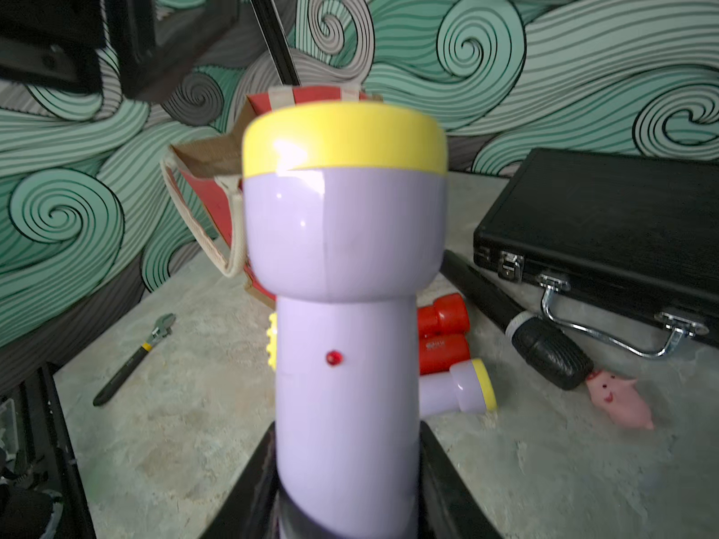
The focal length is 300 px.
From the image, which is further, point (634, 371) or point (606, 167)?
point (606, 167)

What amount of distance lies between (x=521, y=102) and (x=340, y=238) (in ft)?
1.833

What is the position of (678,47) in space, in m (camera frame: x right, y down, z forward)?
(0.366, -0.239, 0.365)

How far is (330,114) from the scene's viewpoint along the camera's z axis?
5.7cm

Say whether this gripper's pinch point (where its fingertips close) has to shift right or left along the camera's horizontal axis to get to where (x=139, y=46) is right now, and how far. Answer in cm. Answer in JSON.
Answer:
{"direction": "left", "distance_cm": 10.6}

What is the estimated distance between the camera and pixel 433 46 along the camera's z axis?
1.708 ft

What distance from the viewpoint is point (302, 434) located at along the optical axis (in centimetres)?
7.3

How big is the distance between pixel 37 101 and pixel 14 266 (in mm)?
245

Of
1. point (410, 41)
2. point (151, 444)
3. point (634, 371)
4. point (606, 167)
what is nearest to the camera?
point (634, 371)

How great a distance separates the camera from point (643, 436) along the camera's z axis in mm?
276

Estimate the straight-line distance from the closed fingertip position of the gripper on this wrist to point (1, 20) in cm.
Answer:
20.0

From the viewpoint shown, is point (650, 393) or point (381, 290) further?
point (650, 393)

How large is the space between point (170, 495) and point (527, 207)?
1.744ft

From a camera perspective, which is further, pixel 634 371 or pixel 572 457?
pixel 634 371

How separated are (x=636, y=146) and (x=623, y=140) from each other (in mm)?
18

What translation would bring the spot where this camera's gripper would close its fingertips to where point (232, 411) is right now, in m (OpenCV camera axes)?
(-0.158, 0.119, 0.283)

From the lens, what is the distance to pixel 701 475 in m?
0.253

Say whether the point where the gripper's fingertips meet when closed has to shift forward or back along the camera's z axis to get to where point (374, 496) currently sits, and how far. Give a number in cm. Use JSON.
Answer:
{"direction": "back", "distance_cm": 2.2}

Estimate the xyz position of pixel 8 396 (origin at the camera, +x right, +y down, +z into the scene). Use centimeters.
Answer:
(-59.1, 19.9, 47.9)

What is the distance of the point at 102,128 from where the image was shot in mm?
497

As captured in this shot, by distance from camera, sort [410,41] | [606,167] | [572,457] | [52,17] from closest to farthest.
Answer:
[52,17] < [572,457] < [606,167] < [410,41]

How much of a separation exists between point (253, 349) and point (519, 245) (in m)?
0.376

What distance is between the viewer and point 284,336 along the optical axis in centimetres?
7.4

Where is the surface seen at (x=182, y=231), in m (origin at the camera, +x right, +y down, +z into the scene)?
(-0.391, -0.078, 0.645)

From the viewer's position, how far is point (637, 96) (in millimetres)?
409

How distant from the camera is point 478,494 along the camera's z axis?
27.3cm

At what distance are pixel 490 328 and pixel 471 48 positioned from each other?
1.351 feet
